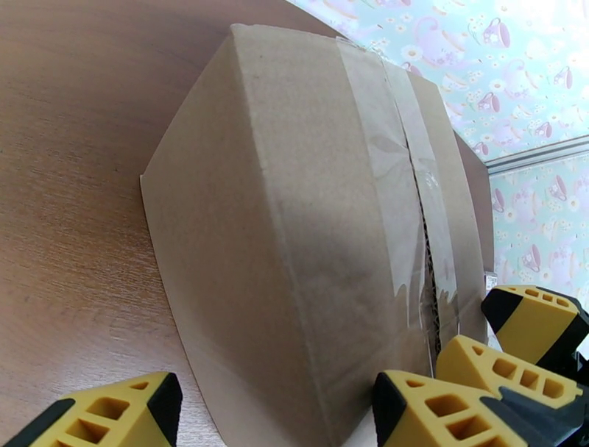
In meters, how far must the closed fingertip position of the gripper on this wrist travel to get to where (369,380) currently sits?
0.027

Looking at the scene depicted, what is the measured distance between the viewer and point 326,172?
92 millimetres

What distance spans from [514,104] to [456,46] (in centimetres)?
20.9

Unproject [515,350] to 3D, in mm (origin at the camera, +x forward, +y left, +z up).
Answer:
(128, -139, -69)

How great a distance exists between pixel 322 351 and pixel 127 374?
0.173 metres

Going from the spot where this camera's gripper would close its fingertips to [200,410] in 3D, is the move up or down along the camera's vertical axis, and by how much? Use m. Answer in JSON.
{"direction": "down", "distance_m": 0.093}

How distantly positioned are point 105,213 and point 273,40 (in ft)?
0.546

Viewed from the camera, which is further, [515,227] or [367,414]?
[515,227]

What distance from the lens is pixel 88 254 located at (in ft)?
0.601

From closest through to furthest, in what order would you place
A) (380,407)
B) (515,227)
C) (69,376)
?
(380,407) → (69,376) → (515,227)

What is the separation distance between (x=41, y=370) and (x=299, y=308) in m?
0.201

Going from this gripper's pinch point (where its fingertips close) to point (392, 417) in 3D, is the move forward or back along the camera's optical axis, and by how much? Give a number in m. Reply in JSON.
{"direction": "back", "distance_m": 0.019}

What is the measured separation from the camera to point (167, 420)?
0.074 metres

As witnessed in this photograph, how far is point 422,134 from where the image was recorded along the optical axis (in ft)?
0.412

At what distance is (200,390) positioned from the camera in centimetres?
20.5

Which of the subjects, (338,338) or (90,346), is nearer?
(338,338)

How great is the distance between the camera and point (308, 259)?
0.085m

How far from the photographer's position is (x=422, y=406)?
0.065 meters

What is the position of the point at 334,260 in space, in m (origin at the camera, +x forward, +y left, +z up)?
(0.089, -0.016, -0.008)

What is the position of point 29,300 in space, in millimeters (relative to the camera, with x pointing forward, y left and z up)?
(153, 171, -47)

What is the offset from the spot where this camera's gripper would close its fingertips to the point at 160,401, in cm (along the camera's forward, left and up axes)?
(-1.8, 3.6, 0.1)

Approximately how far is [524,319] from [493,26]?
0.447 m

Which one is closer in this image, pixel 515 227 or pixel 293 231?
pixel 293 231

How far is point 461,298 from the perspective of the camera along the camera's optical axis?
0.131 meters

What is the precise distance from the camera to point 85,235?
0.183 m

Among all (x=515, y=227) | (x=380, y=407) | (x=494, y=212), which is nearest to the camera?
(x=380, y=407)

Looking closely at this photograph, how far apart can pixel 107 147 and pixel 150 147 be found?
3.4 cm
